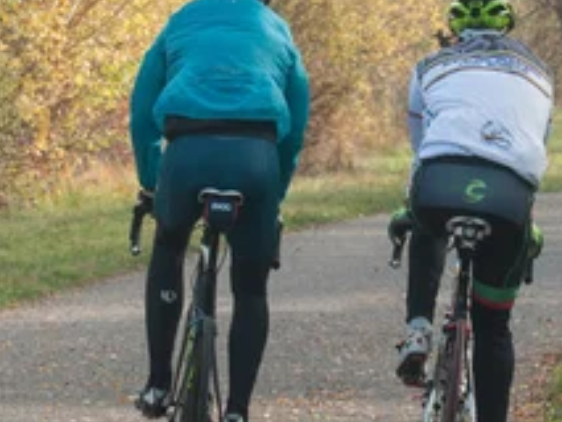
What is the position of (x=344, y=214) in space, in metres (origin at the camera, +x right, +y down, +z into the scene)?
(0.80, 0.05, 47.81)

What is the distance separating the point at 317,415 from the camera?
64.8 ft

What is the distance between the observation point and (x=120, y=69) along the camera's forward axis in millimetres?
50184

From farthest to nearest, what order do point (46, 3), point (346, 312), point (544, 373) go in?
point (46, 3)
point (346, 312)
point (544, 373)

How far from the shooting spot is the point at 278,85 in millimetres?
14689

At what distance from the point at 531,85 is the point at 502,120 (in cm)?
37

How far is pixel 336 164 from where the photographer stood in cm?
7694

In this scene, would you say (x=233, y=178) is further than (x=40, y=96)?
No

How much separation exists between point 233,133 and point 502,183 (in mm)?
1035

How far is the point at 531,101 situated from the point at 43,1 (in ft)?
114

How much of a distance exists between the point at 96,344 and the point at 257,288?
10102 millimetres

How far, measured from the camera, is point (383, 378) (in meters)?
22.3

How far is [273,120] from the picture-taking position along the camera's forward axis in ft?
47.0

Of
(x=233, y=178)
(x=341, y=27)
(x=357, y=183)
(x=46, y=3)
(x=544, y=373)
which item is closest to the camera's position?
(x=233, y=178)

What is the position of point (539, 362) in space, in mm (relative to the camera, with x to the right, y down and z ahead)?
(1637, 961, 24021)

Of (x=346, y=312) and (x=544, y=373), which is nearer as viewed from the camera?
(x=544, y=373)

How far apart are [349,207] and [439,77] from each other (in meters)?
35.3

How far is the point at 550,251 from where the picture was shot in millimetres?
39685

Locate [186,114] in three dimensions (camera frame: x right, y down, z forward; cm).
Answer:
(-35, -36, 1419)

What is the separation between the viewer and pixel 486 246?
14.2 m

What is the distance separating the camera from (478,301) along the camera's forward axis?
1460 centimetres

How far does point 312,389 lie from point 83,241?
1710 cm

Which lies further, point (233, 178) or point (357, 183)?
point (357, 183)
